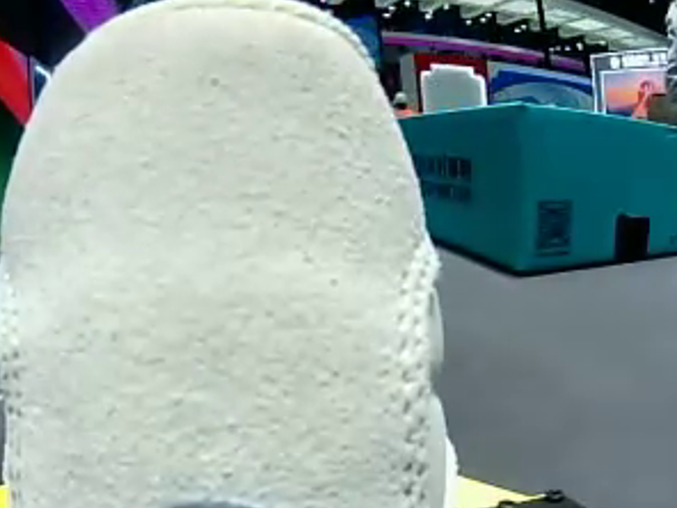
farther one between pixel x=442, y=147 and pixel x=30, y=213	pixel x=442, y=147
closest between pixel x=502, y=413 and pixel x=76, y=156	pixel x=76, y=156
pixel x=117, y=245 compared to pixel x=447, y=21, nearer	pixel x=117, y=245
